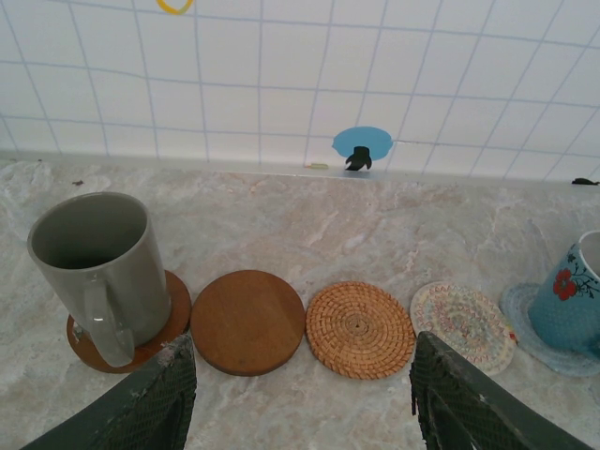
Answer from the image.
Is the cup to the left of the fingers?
no
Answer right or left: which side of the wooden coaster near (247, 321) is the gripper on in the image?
right
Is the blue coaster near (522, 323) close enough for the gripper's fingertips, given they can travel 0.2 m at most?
no
